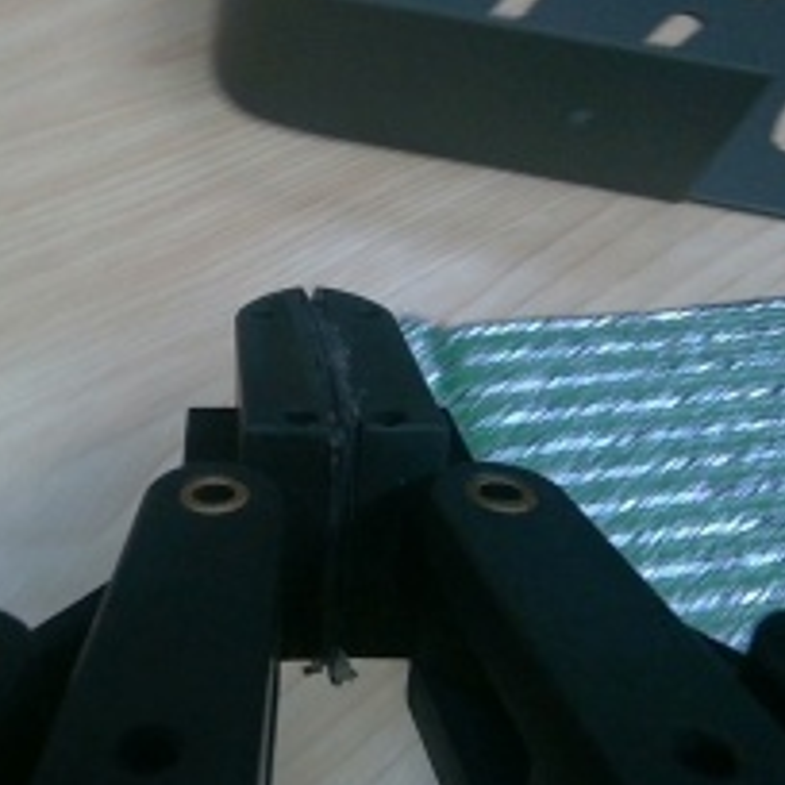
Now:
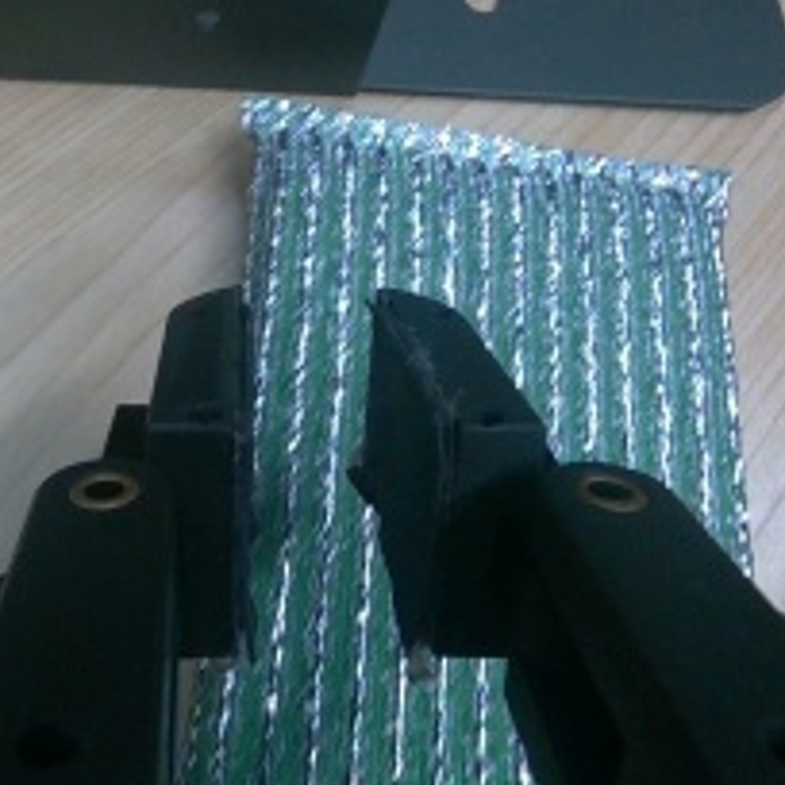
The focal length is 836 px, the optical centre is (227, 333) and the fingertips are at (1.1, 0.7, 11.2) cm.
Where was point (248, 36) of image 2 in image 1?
[606, 138]
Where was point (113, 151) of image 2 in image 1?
[475, 215]
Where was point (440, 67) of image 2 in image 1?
[756, 190]
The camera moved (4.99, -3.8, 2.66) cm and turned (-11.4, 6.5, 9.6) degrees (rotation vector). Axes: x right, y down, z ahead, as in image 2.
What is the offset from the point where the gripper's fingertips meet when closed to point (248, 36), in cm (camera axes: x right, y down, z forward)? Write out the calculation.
In image 1: (606, 138)
Lens distortion: small
Without the rotation = (606, 138) rotated by (11.4, -6.5, -9.6) degrees = (468, -92)
Parallax in x = 468 - 248 = 220 px
Pixels from centre = 468 - 227 = 241 px
Depth = (focal length × move right - pixels from centre × move ahead) / parallax = (836 × 4.99 - 241 × 2.66) / 220 = (4171.64 - 641.06) / 220 = 3530.58 / 220 = 16.0 cm
Right of the camera = (x - centre x) × depth / focal length = (248 - 227) × 16.0 / 836 = 0.4 cm
Down from the camera = (y - centre y) × depth / focal length = (36 - 333) × 16.0 / 836 = -5.7 cm
Offset = (right, down, depth) - fingertips = (0.4, -5.7, 16.0) - (1.1, 0.7, 11.2) = (-0.7, -6.4, 4.8) cm
Between the fingers? no
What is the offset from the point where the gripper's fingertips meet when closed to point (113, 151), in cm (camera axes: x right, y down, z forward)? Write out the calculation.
In image 1: (475, 215)
Lens distortion: small
Without the rotation = (475, 215) rotated by (11.4, -6.5, -9.6) degrees = (348, 10)
Parallax in x = 348 - 113 = 235 px
Pixels from centre = 348 - 227 = 121 px
Depth = (focal length × move right - pixels from centre × move ahead) / parallax = (836 × 4.99 - 121 × 2.66) / 235 = (4171.64 - 321.86) / 235 = 3849.78 / 235 = 16.4 cm
Right of the camera = (x - centre x) × depth / focal length = (113 - 227) × 16.4 / 836 = -2.2 cm
Down from the camera = (y - centre y) × depth / focal length = (151 - 333) × 16.4 / 836 = -3.6 cm
Offset = (right, down, depth) - fingertips = (-2.2, -3.6, 16.4) - (1.1, 0.7, 11.2) = (-3.3, -4.3, 5.2) cm
Between the fingers? no
